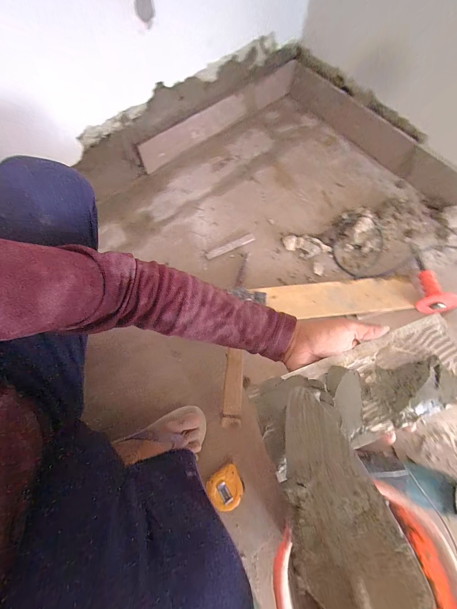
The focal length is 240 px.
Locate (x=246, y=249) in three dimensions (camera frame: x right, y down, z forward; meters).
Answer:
(0.048, -0.148, 0.649)

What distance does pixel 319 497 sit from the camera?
0.666 feet

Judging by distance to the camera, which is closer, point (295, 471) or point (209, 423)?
point (295, 471)

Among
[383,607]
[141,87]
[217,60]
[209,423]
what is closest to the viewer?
[383,607]

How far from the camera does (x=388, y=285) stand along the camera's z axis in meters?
0.60

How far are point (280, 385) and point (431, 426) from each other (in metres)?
0.46

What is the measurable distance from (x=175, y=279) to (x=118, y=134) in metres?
0.52

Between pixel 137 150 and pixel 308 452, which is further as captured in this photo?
pixel 137 150

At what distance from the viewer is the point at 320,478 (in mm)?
206

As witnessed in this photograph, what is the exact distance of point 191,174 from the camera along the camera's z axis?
709 millimetres

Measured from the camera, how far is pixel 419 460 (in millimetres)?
478

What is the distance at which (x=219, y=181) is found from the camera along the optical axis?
0.72 meters

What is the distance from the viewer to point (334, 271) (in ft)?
2.09

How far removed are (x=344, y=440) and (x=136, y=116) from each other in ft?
2.40

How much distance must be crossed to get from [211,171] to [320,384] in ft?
2.27

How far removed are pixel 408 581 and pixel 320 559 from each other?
0.06 metres

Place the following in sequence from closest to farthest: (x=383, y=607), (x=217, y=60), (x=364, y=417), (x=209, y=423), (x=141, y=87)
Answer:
(x=383, y=607) → (x=364, y=417) → (x=209, y=423) → (x=217, y=60) → (x=141, y=87)

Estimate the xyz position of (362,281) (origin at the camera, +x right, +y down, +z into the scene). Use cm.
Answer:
(34.1, -5.9, 61.0)

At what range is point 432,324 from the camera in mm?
295

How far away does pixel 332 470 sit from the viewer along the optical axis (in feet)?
0.66

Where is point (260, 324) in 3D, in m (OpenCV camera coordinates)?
(0.039, 0.024, 0.294)

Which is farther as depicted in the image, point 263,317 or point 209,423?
point 209,423

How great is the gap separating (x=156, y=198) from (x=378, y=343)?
0.67 metres
